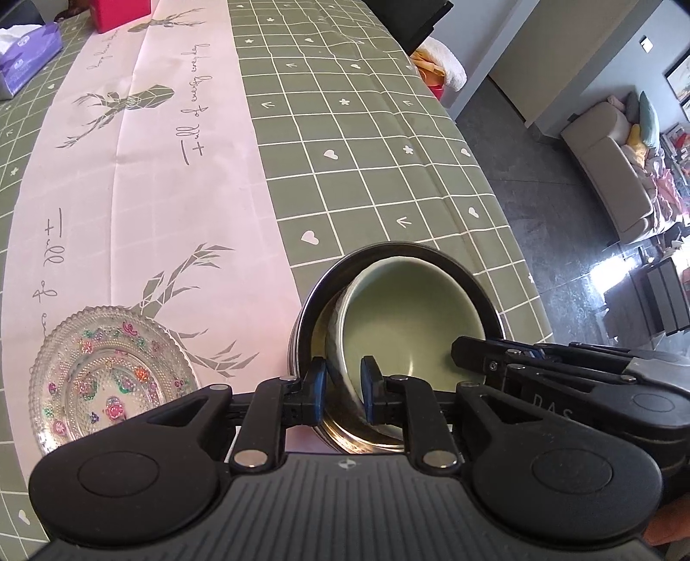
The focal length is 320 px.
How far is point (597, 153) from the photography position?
1.634 metres

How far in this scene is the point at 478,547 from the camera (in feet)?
0.115

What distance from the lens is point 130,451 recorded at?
0.053 meters

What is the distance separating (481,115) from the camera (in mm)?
1782

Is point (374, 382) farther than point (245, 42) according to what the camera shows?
No

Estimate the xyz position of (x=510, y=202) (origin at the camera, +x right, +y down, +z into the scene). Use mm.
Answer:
(876, -453, 1513)

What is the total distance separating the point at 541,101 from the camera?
69.28 inches

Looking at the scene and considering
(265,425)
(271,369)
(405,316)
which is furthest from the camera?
(271,369)

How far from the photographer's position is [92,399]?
17.0 cm

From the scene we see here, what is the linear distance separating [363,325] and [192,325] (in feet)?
0.438

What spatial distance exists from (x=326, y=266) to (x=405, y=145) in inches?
7.71

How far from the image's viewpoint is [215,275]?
0.797 ft

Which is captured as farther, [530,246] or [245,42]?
[530,246]

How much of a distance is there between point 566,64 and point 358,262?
2492mm

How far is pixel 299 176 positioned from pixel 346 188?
48mm

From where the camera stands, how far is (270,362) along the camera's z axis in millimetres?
231

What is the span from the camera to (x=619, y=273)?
1720 mm

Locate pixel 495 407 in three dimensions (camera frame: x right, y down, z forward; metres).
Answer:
(0.044, 0.035, 0.083)

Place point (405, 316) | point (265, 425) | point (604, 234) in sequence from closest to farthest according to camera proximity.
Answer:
1. point (265, 425)
2. point (405, 316)
3. point (604, 234)

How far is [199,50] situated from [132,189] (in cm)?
27.5

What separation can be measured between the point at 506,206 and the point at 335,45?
53.74 inches

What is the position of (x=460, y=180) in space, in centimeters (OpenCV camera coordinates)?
(14.1, -13.2, 36.3)

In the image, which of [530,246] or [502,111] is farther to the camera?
[502,111]
